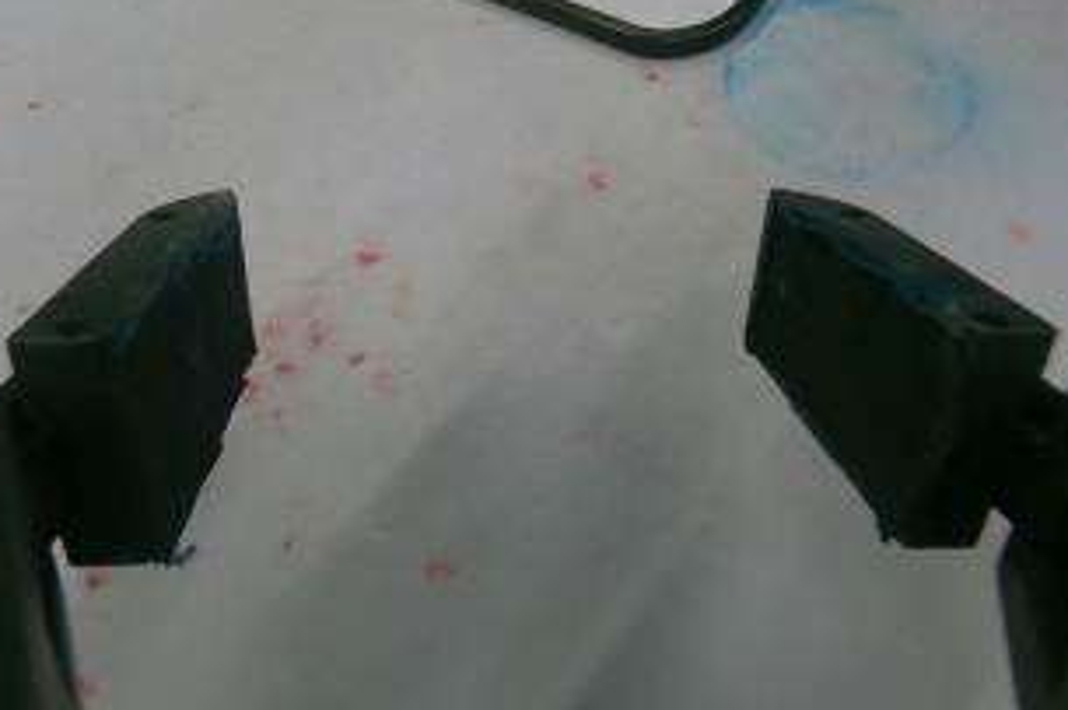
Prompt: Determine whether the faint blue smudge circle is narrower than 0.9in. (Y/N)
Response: N

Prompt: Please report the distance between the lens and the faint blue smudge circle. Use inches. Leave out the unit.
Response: 5.7

